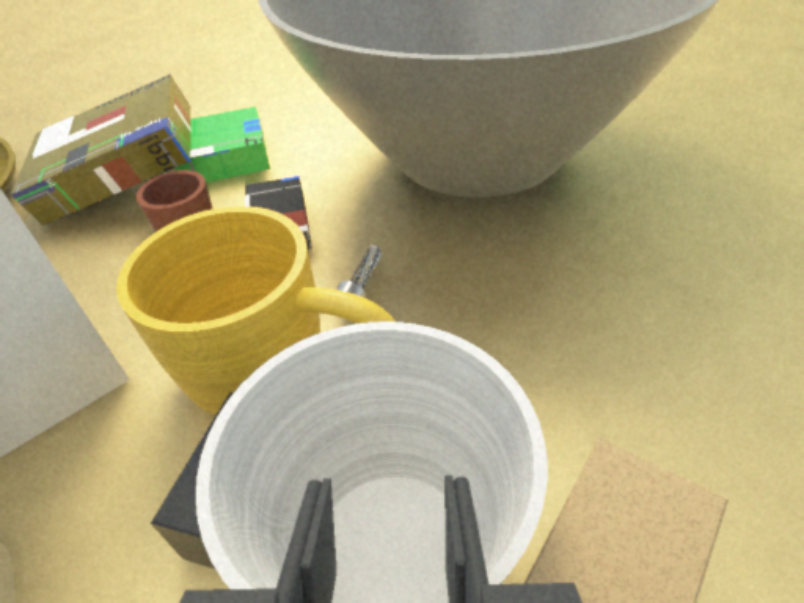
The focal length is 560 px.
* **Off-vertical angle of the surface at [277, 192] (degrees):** 90°
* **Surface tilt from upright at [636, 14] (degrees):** 30°
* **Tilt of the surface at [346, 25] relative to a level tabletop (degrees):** 60°
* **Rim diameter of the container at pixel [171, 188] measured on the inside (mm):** 33 millimeters
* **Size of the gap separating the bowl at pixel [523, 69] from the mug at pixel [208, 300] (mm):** 69 millimeters
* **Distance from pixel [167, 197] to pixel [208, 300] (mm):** 114 millimeters
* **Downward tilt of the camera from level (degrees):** 45°
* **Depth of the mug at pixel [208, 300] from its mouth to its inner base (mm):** 55 millimeters
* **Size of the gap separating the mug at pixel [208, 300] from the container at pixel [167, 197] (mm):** 74 millimeters
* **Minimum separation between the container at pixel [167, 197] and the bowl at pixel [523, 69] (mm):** 86 millimeters
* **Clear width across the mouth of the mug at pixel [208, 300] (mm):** 65 millimeters
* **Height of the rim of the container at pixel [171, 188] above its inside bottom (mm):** 18 millimeters
